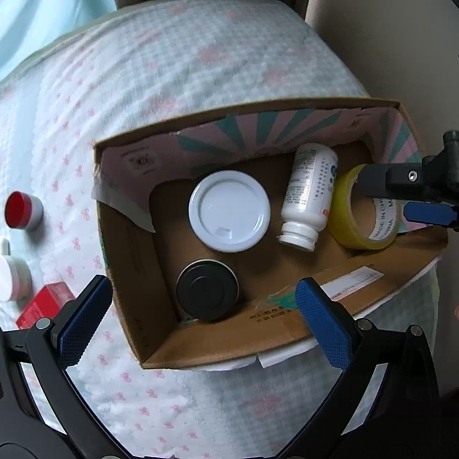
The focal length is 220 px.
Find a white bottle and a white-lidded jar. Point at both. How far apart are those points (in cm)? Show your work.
White bottle: at (309, 192), depth ~ 18.8 cm
White-lidded jar: at (228, 211), depth ~ 17.9 cm
Offset across the image ~ 8.0 cm
Depth offset = 18.8 - 17.9 = 0.9 cm
Total distance = sqrt(offset across the image**2 + depth offset**2) = sqrt(8.0**2 + 0.9**2) = 8.1 cm
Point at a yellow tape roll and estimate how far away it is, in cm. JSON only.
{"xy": [346, 219], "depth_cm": 18.5}
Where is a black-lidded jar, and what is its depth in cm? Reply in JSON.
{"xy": [207, 294], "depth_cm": 17.4}
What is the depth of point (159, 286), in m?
0.198
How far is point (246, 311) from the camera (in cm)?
18.2
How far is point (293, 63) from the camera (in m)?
0.265
